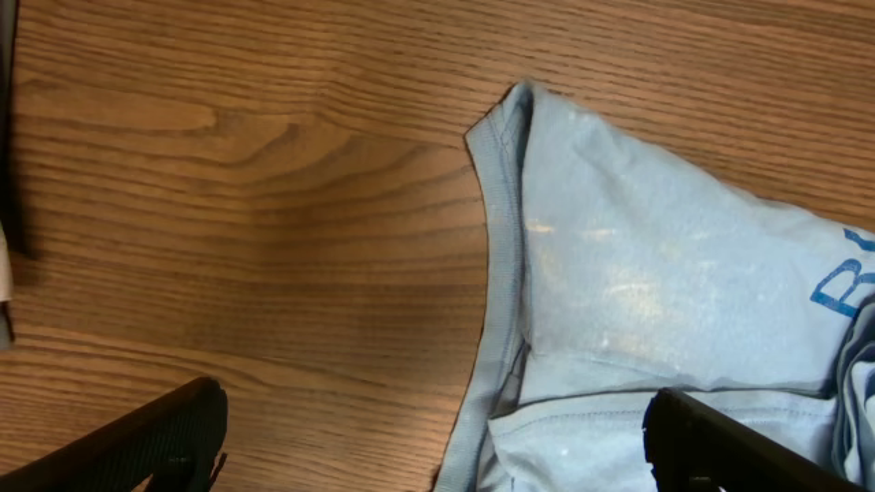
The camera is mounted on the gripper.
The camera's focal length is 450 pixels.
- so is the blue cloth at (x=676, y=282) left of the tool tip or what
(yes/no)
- no
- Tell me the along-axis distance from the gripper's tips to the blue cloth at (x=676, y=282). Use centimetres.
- 11.8 cm
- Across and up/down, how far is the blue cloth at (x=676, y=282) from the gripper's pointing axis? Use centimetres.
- right: 11.7 cm, down: 3.9 cm
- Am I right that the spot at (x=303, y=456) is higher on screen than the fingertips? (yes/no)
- no
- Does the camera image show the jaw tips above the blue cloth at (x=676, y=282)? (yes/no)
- no
